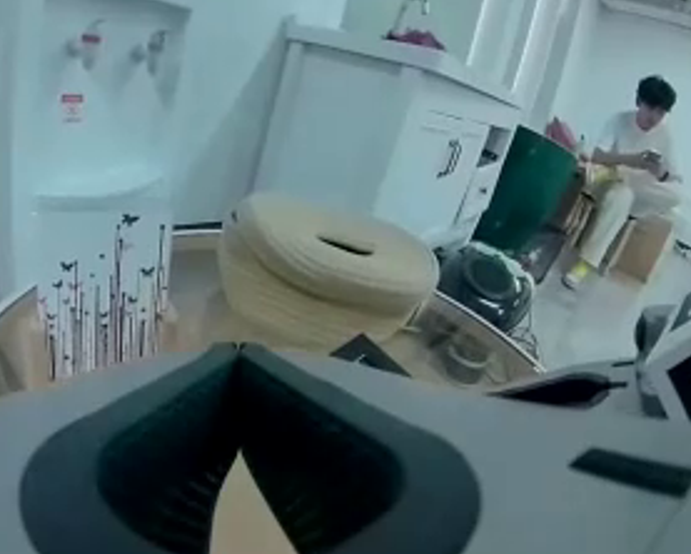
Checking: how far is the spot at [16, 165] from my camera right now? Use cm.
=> around 34.0 centimetres
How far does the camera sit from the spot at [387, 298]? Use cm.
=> around 35.9 centimetres
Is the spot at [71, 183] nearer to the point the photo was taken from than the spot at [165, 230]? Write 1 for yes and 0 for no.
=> 0
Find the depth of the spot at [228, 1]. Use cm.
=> around 77.1 centimetres
